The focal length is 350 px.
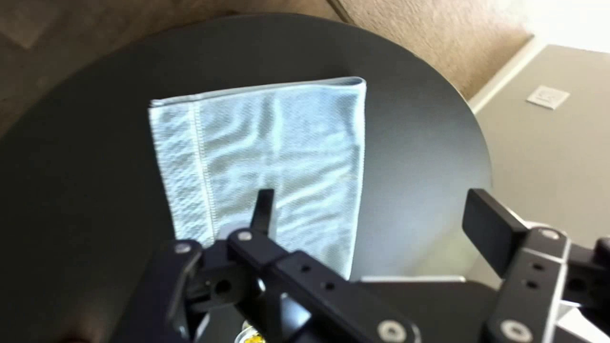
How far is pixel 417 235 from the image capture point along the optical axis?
782mm

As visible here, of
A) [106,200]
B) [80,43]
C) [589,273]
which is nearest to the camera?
[589,273]

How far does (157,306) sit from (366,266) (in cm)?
72.9

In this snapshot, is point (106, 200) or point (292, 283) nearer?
point (292, 283)

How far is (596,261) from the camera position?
4.37 inches

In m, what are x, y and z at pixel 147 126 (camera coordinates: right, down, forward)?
(-0.226, -0.065, 0.496)

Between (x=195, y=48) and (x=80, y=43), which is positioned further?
(x=80, y=43)

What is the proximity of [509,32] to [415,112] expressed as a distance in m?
1.277

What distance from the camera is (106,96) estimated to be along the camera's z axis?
46.4 cm

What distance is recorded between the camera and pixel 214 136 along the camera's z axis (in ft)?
1.717

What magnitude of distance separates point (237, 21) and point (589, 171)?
1482mm

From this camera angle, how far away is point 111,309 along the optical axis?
1.992ft

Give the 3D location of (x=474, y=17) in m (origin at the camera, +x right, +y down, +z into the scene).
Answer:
(0.697, -0.643, 1.454)

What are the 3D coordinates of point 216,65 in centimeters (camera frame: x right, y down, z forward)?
(-12.7, -14.8, 48.6)

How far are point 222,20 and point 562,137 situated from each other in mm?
1550

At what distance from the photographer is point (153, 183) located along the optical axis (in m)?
0.534

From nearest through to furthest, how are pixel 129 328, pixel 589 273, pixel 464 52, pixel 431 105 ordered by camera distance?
1. pixel 129 328
2. pixel 589 273
3. pixel 431 105
4. pixel 464 52

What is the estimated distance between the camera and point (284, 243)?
653 mm

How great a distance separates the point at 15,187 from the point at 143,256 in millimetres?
201

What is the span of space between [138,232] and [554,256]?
1.886ft

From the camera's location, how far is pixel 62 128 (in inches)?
18.38

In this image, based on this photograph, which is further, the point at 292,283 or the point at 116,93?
the point at 116,93

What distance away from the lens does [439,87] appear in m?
0.626
